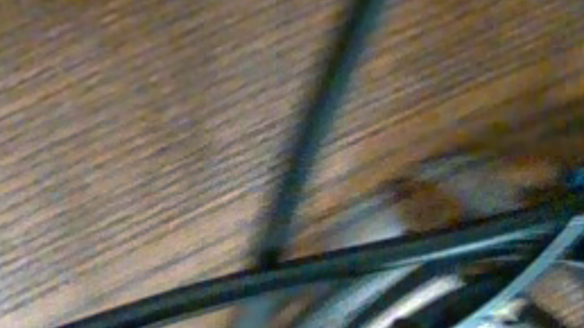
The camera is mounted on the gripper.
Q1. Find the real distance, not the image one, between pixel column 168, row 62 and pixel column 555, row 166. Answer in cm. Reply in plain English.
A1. About 8cm, straight-line.

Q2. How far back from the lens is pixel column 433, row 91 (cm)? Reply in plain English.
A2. Close to 12cm.

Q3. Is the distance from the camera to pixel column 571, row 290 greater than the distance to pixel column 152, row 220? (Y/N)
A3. Y

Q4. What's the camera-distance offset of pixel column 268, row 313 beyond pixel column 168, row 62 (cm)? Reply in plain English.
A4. Pixel column 268, row 313 is 3cm farther back.

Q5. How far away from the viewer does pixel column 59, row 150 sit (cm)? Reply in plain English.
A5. Estimated at 11cm.

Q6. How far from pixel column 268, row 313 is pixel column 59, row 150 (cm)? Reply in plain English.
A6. 5cm

